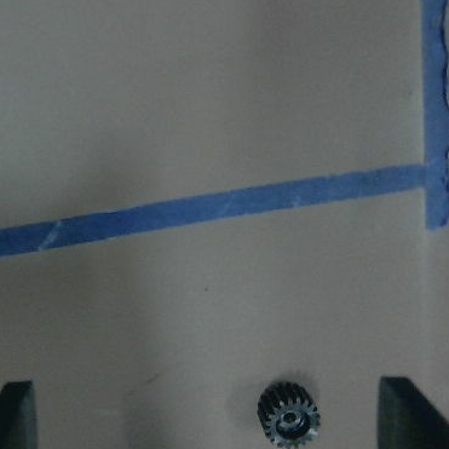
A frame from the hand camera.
Estimate the small dark bearing gear near column 289, row 416's real width, not how big it looks in the image. Answer in inches. Leave out the unit. -> 0.8
The small dark bearing gear near column 289, row 416 is how far from the camera in inches? Leave out the unit. -> 8.5
